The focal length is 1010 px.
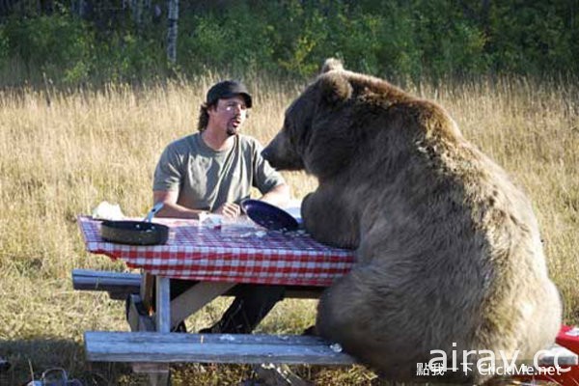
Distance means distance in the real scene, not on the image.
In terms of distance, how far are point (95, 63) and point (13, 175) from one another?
26.9 ft

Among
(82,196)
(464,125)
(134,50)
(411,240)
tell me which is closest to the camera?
(411,240)

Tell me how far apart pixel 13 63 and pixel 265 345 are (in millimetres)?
14095

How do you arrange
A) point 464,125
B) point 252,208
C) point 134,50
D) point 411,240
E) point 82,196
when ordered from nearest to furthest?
point 411,240, point 252,208, point 82,196, point 464,125, point 134,50

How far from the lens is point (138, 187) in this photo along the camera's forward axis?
8.76 meters

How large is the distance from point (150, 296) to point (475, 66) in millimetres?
13641

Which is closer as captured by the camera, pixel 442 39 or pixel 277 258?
pixel 277 258

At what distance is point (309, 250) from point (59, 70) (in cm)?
1267

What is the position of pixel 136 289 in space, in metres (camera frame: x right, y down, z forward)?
(-0.85, 0.53, 5.63)

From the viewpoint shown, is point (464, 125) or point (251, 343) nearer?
point (251, 343)

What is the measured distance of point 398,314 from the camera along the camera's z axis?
412 cm

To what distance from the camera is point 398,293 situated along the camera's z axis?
414 centimetres

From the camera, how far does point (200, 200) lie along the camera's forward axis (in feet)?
19.3

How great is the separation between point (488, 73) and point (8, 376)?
12.6 metres

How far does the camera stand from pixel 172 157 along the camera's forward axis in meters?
5.75

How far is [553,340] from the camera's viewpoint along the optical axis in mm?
4391

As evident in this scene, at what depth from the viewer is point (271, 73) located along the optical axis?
16328mm

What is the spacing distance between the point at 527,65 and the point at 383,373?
48.4 feet

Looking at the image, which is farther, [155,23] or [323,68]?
[155,23]

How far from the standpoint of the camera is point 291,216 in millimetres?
5145

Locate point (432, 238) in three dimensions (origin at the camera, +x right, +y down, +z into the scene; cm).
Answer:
(59, 19, 418)

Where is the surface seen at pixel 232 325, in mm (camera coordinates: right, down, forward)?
(-292, 674, 5145)

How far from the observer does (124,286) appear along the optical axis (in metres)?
5.64
